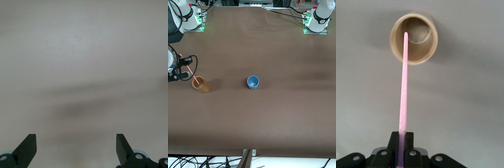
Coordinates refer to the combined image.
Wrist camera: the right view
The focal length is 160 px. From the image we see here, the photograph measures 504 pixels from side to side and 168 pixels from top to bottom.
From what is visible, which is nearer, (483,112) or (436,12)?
(436,12)

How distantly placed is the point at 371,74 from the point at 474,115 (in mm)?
325

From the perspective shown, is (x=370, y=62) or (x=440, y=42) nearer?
(x=440, y=42)

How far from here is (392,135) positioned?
147mm

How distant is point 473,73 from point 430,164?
0.34 m

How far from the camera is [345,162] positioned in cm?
10.4

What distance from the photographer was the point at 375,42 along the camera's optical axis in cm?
38.2

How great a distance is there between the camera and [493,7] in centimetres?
34.1

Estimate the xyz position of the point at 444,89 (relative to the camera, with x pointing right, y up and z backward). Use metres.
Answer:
(0.068, -0.014, -0.440)

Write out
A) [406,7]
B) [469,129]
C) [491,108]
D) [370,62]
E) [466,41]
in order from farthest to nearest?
[469,129], [491,108], [370,62], [466,41], [406,7]

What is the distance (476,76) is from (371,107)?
31.8 cm

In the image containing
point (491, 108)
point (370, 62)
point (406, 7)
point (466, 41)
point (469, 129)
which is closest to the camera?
point (406, 7)

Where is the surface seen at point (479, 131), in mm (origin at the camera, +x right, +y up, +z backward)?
(189, -152, -509)

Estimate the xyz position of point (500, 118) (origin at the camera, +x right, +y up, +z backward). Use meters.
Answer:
(0.244, -0.105, -0.482)

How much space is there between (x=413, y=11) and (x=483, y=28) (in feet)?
0.54

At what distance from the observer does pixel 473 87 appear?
1.427 ft

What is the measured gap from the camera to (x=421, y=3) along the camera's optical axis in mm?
340

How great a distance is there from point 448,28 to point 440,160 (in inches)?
12.48

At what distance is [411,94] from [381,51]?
0.15 meters

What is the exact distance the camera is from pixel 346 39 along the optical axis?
38.2 centimetres

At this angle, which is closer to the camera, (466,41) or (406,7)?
(406,7)

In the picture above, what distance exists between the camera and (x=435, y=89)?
44.1 cm

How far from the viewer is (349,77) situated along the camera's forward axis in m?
0.43
